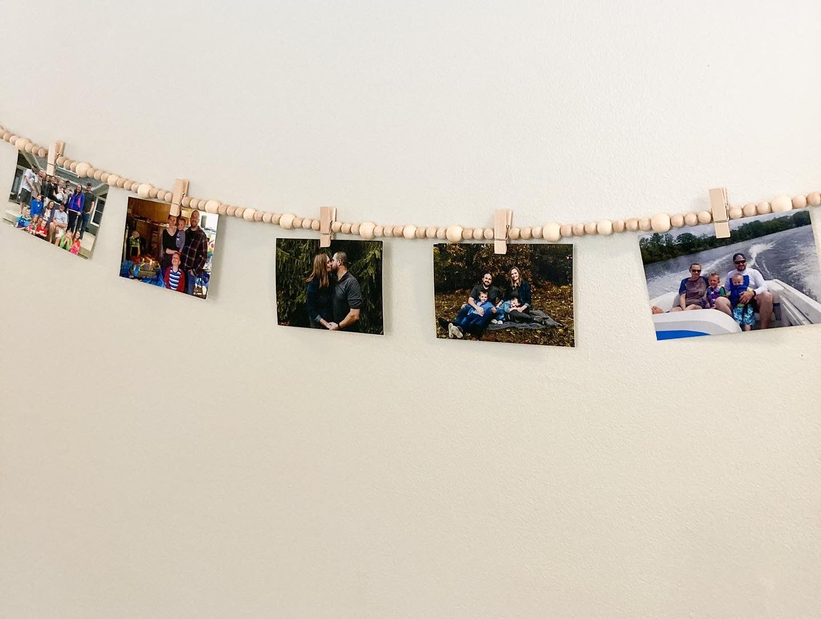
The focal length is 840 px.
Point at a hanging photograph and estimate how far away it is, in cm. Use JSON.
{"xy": [504, 292], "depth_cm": 87.2}
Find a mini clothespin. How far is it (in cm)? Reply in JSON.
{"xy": [720, 212], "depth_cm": 78.6}
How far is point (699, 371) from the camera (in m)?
0.818
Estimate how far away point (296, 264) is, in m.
0.968
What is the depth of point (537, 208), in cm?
86.4
